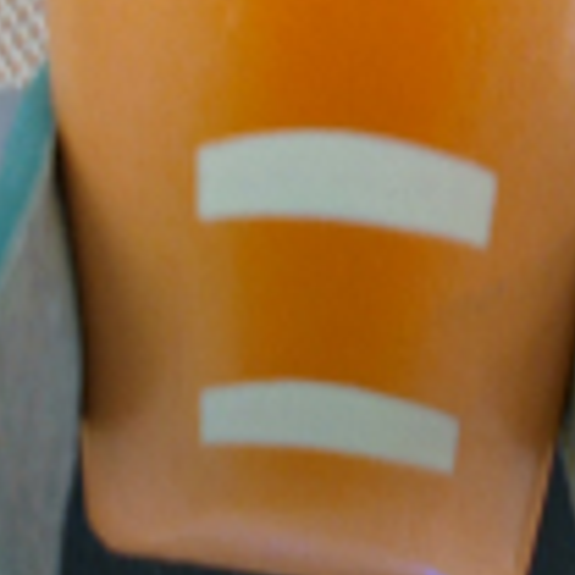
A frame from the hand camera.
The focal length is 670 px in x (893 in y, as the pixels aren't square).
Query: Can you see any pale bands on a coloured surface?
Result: Yes, I can see pale bands on a smooth surface.
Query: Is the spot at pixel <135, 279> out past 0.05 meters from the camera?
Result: yes
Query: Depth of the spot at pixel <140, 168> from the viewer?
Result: Roughly 0.08 meters.
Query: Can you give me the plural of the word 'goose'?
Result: Geese
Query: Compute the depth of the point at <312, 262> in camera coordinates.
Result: It's 0.08 meters away.
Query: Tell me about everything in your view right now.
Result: A smooth orange object fills most of the view, with two pale, slightly curved bands across it, one above the other. Along the left side there is something grey with a teal patch, and a bit of pale textured material in the top corner. The area below the orange object is dark, and the picture is rather blurry.
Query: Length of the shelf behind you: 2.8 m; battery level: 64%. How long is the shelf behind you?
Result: 2.8 m
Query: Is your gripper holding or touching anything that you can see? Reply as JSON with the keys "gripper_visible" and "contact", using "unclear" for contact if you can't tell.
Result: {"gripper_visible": false, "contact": "unclear"}
